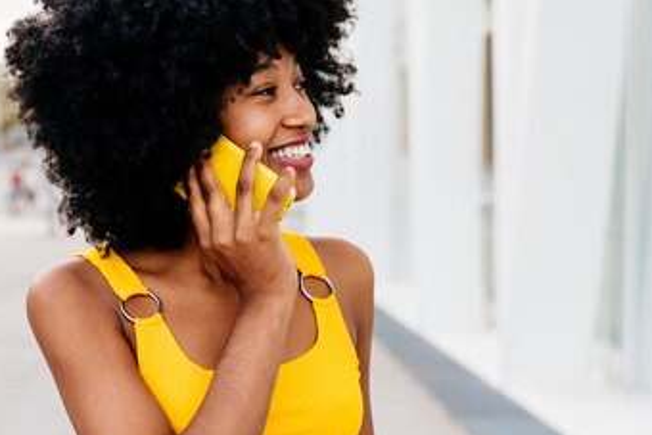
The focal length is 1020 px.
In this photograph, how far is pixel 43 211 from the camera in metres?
33.0

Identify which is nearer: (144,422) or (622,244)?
(144,422)

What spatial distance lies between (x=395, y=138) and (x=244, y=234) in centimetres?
1402

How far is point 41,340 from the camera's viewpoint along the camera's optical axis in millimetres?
1409

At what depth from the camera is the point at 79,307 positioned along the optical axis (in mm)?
1375

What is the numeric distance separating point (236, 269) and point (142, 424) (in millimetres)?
242

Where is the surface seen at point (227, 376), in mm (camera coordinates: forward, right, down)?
(1312, -127, 205)

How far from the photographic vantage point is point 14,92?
1.67 metres

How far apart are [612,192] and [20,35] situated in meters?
7.33

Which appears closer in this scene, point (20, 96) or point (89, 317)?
point (89, 317)

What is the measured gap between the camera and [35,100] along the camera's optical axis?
1.63 metres

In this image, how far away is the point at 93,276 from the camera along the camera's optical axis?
145 cm

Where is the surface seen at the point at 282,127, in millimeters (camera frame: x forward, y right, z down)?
(1560, -66, -137)

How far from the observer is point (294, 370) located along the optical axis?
1.48 metres

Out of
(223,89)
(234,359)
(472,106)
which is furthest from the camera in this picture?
(472,106)

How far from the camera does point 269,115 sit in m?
1.57

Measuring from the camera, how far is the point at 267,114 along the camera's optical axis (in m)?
1.58

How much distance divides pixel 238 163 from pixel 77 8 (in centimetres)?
37

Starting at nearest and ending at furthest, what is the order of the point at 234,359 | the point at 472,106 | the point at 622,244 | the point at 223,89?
the point at 234,359 < the point at 223,89 < the point at 622,244 < the point at 472,106

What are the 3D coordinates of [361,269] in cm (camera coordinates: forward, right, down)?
(171, 6, 9)

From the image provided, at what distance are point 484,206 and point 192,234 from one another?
1391cm

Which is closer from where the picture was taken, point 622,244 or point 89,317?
point 89,317

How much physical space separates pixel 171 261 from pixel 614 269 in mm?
7273
